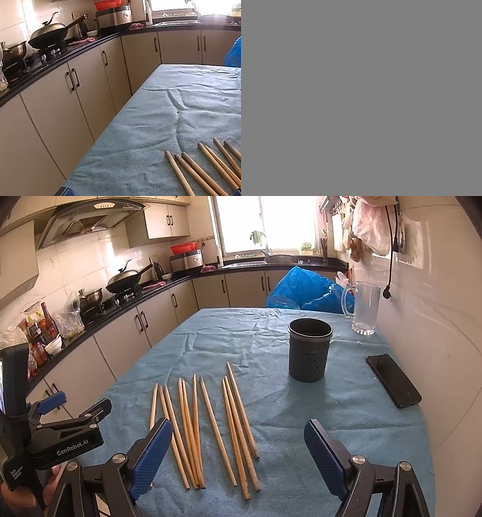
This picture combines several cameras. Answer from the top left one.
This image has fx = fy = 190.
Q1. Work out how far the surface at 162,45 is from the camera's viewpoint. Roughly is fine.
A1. Roughly 159 centimetres.

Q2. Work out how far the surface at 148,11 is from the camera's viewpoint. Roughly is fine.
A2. Roughly 181 centimetres.

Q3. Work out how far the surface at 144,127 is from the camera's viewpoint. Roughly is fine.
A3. Roughly 37 centimetres.

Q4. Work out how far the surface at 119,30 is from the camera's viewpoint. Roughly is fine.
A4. Roughly 171 centimetres.

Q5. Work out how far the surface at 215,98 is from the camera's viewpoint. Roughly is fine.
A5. Roughly 42 centimetres.

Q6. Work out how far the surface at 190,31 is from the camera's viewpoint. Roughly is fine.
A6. Roughly 142 centimetres.

